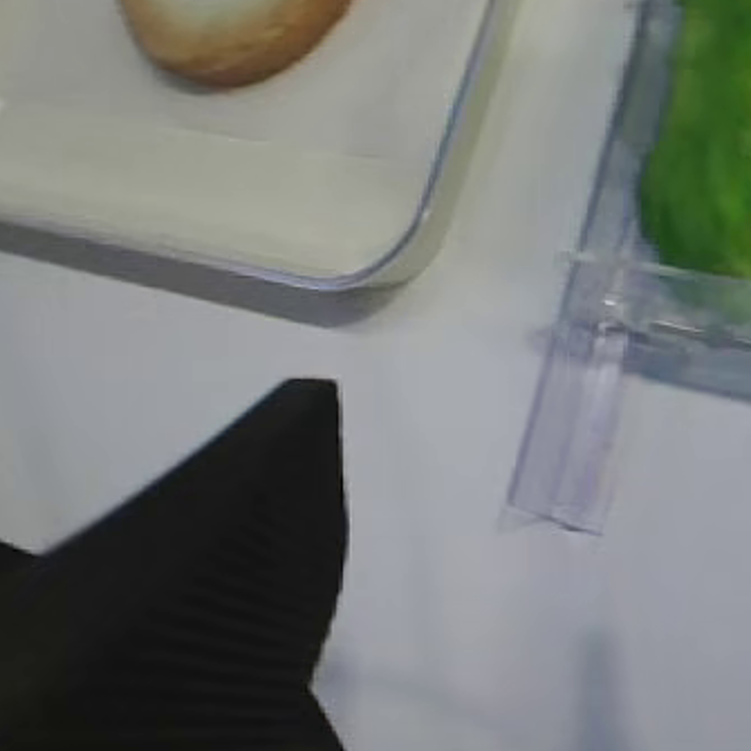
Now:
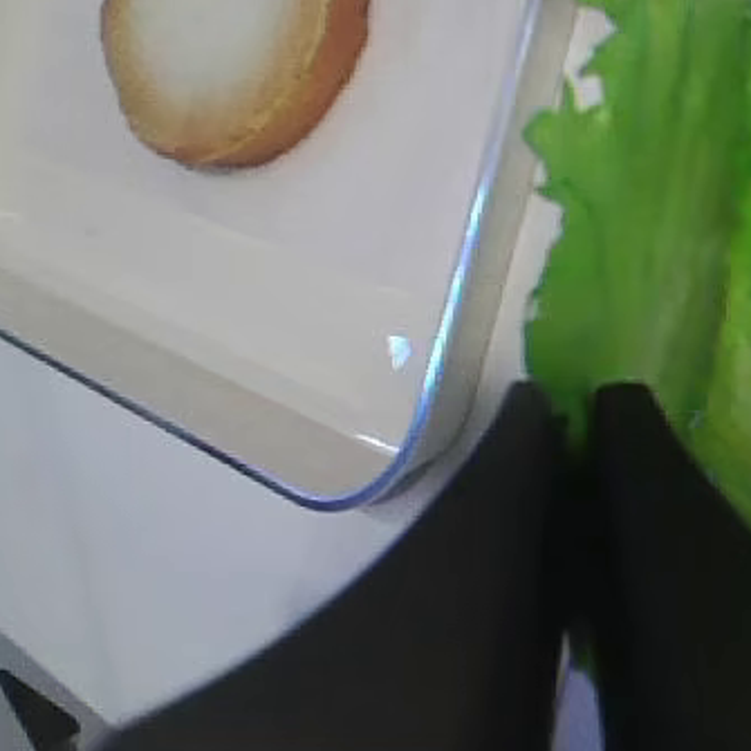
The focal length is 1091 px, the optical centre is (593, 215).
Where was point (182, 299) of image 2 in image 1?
[166, 193]
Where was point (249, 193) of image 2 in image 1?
[240, 106]
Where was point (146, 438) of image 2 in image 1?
[117, 309]
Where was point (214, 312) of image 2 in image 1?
[198, 198]
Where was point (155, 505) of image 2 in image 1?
[124, 361]
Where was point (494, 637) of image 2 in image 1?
on the gripper
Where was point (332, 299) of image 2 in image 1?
[317, 173]
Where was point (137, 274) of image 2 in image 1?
[119, 180]
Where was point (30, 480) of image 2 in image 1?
out of view
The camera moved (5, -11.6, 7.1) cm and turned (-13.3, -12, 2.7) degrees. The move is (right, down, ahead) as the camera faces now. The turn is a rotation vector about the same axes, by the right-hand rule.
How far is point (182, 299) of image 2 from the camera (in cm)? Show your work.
In image 1: (166, 193)
Lens distortion: small
Without the rotation = (166, 193) rotated by (13.3, 12, -2.7) degrees = (399, -44)
Shift in y = -44 − 299 = -343 px
Pixels from centre = -44 − 215 = -259 px
Depth = (focal length × move down − pixels from centre × move ahead) ÷ shift = (1091 × (-11.6) − (-259) × 7.1) ÷ (-343) = (-12655.6 − (-1838.9)) ÷ (-343) = -10816.7 ÷ (-343) = 31.5 cm
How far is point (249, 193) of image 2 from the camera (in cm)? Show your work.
In image 1: (240, 106)
Lens distortion: small
Without the rotation = (240, 106) rotated by (13.3, 12, -2.7) degrees = (459, -138)
Shift in y = -138 − 193 = -331 px
Pixels from centre = -138 − 215 = -353 px
Depth = (focal length × move down − pixels from centre × move ahead) ÷ shift = (1091 × (-11.6) − (-353) × 7.1) ÷ (-331) = (-12655.6 − (-2506.3)) ÷ (-331) = -10149.3 ÷ (-331) = 30.7 cm
